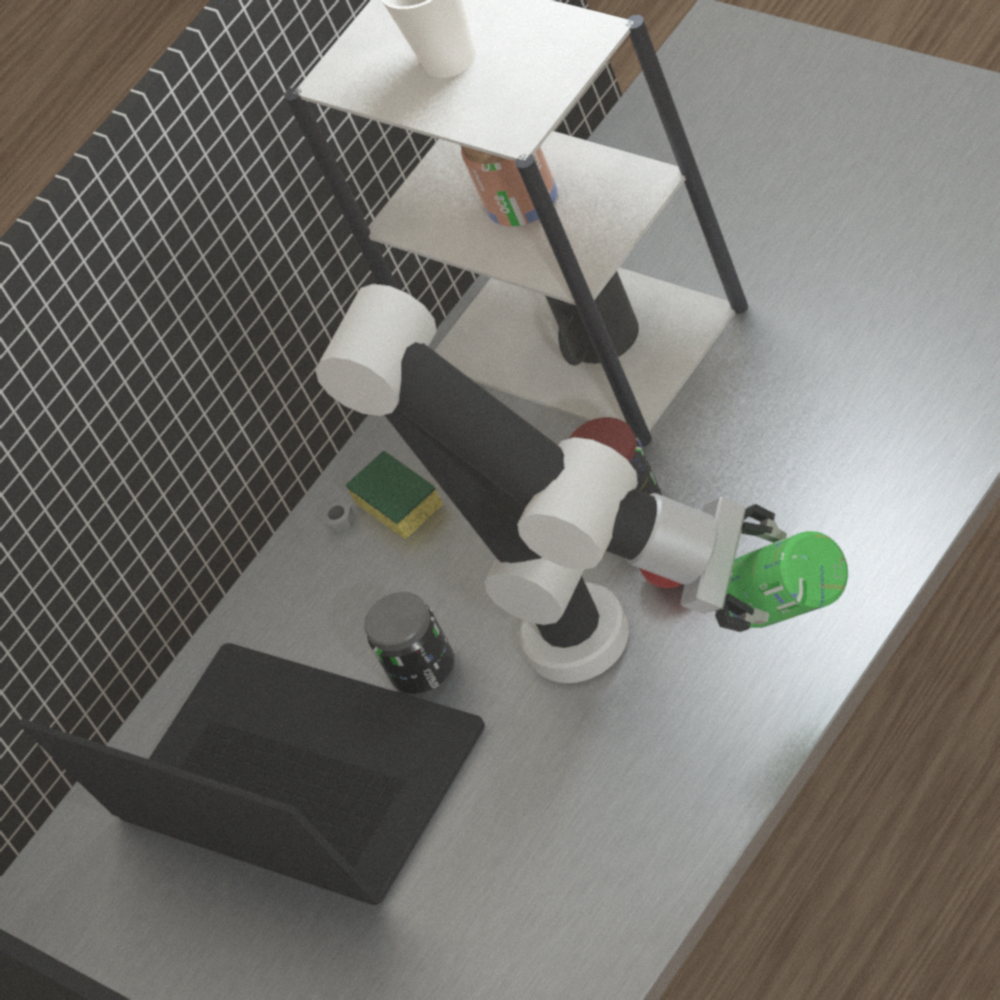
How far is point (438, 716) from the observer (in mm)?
3384

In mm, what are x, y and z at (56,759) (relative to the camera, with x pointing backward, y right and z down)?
(-3329, -471, 275)

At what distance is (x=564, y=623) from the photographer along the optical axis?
10.915 ft

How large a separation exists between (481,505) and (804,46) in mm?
975

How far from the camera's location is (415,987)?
10.465 feet

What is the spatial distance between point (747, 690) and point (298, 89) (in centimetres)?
81.1

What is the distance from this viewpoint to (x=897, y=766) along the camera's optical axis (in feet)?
13.941

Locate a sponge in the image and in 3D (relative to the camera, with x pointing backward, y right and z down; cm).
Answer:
[394, 494], at (-357.5, -12.0, -0.6)

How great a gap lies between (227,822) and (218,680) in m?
0.307

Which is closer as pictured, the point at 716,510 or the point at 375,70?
the point at 716,510

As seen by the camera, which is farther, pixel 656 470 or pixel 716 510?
pixel 656 470

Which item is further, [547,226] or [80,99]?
[80,99]

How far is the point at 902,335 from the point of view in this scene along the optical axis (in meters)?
3.537

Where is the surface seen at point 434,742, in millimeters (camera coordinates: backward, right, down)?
(-3364, -70, 260)

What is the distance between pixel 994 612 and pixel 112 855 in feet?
4.835

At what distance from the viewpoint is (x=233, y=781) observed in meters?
3.413

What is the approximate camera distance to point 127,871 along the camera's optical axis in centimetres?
339.7

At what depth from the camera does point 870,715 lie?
4.315 metres
